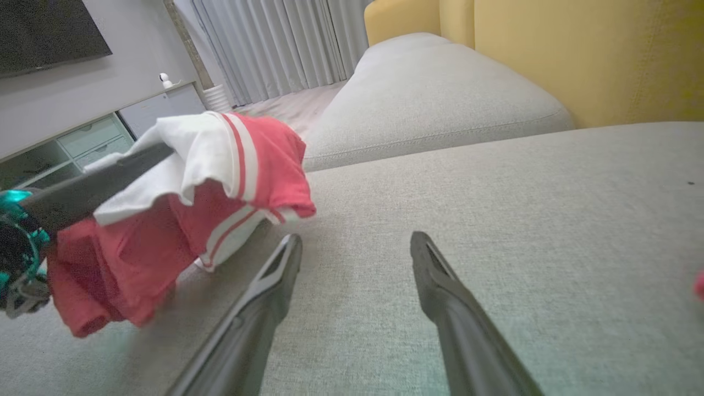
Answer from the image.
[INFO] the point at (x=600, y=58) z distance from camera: 0.416 meters
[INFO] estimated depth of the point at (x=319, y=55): 3.276 meters
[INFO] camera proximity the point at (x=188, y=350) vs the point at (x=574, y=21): the point at (x=188, y=350)
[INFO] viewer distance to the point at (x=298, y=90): 3.553 meters
